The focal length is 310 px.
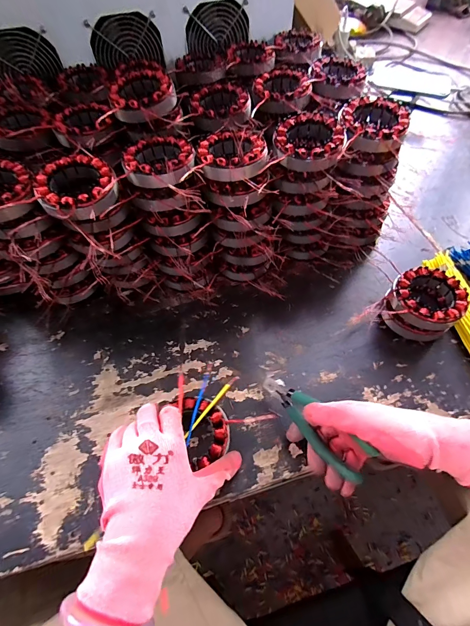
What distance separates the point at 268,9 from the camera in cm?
54.1

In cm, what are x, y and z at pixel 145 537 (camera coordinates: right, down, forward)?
(-6.7, 16.9, 23.4)

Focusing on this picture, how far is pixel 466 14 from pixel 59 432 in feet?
5.518

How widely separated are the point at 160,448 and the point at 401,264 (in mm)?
463

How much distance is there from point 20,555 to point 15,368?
0.713 feet

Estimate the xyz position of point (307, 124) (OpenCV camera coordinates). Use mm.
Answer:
(94, -244, 402)

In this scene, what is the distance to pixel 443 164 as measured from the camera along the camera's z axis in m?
0.639

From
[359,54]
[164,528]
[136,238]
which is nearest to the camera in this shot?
[164,528]

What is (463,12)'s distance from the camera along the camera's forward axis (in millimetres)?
1073

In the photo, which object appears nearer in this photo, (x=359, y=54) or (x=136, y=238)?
(x=136, y=238)

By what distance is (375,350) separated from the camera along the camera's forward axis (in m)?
0.422

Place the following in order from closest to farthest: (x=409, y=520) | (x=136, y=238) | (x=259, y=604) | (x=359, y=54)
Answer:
(x=136, y=238) < (x=259, y=604) < (x=409, y=520) < (x=359, y=54)

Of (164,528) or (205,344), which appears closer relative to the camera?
(164,528)

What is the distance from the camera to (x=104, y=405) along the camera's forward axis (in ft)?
1.288

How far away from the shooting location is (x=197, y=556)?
0.740 metres

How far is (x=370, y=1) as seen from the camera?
3.467 ft

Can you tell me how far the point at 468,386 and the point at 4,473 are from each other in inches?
21.99

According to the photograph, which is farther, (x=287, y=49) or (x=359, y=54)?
(x=359, y=54)

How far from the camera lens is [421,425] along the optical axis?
26.9cm

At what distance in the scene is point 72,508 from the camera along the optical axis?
1.072 feet

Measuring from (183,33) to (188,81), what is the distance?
0.074m

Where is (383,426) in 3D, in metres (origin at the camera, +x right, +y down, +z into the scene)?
(0.127, 0.097, 0.267)

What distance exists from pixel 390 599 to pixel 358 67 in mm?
737
